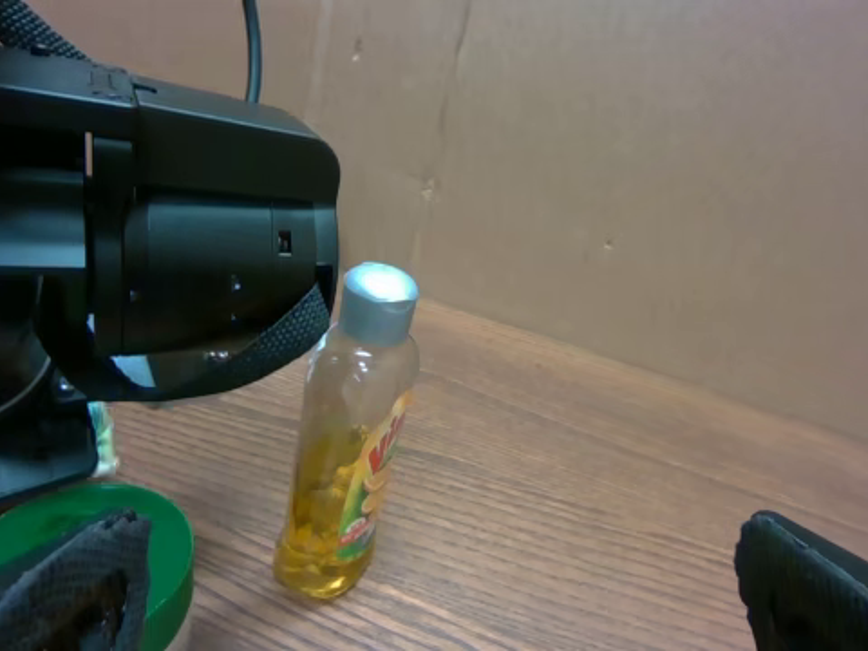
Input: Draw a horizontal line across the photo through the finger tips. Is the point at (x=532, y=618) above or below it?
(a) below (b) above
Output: a
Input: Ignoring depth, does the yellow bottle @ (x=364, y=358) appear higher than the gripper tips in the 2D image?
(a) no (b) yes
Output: b
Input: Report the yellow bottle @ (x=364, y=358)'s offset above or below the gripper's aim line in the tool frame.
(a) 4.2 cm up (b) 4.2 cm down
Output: b
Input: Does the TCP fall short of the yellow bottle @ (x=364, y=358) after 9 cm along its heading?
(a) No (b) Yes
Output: b
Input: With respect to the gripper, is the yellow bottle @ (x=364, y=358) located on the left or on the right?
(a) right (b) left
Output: b
